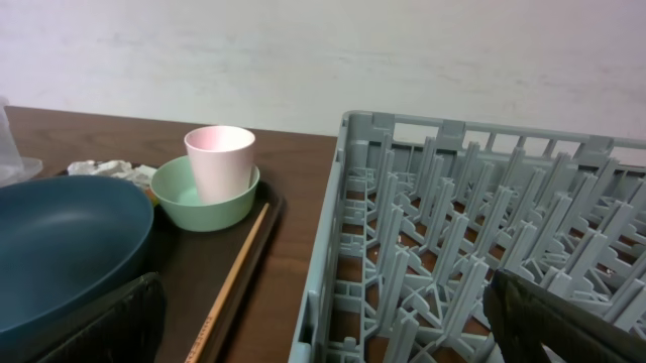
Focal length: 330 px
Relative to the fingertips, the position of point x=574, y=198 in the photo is higher.
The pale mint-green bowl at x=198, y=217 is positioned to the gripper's left.
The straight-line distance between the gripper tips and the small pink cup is 28.2 cm.
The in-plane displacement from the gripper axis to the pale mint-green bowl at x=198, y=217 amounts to 12.6 cm to the left and 10.3 cm down.
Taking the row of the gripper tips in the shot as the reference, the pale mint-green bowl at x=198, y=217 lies above it.
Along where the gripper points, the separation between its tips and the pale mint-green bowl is 21.7 cm.
